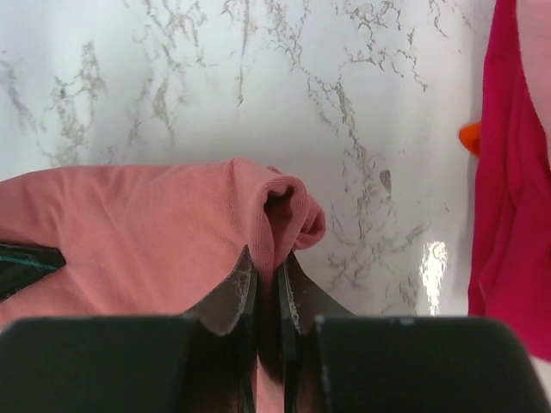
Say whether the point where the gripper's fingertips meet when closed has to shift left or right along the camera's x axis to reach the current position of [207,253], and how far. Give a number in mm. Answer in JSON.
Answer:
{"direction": "left", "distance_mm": 33}

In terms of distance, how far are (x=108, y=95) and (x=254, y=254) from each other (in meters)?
0.248

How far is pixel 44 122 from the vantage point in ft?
1.057

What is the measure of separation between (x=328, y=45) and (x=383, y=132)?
0.071m

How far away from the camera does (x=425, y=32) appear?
209 millimetres

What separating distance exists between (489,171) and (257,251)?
14.6 centimetres

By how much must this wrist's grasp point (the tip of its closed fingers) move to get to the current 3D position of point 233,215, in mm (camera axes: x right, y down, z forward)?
(-18, -17, 16)

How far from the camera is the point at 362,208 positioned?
23.0cm

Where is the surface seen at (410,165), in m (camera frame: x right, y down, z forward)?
(0.089, -0.027, 0.218)

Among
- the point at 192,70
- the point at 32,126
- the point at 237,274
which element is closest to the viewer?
the point at 237,274

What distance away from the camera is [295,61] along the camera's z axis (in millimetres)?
238

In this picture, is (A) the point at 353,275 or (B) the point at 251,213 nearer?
(B) the point at 251,213

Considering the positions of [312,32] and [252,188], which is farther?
[312,32]

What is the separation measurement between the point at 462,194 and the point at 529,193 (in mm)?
44

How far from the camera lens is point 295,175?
244 millimetres

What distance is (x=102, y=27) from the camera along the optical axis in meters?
0.291

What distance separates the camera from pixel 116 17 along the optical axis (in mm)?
286

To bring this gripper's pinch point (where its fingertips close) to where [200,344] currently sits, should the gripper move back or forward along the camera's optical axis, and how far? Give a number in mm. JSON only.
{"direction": "back", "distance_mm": 112}

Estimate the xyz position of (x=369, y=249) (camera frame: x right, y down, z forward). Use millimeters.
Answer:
(66, 29, 230)

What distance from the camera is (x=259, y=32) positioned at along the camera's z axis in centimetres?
24.5

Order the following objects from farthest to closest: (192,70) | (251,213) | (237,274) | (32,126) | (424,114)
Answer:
(32,126) > (192,70) > (424,114) > (251,213) > (237,274)

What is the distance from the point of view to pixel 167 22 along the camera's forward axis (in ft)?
0.885

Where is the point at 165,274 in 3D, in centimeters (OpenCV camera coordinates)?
(-6.4, 4.0, 19.8)

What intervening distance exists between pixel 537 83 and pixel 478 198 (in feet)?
0.237

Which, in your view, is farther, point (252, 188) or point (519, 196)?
point (519, 196)

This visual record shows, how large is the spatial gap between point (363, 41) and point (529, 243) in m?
0.155

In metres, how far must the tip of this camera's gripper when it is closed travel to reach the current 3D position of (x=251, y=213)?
0.027
